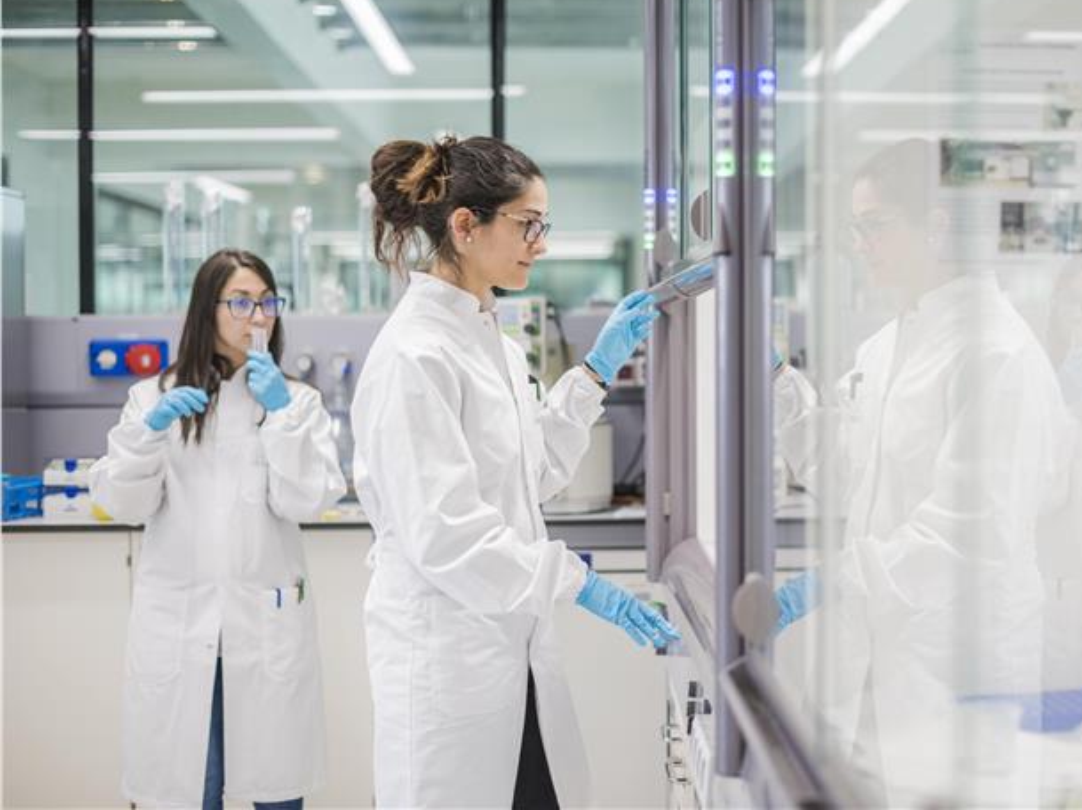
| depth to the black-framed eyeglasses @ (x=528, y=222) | 3.065m |
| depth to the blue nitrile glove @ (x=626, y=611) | 2.997m |
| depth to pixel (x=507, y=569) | 2.869m |
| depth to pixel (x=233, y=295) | 3.794m |
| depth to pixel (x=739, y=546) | 2.462m |
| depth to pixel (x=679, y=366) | 3.517m |
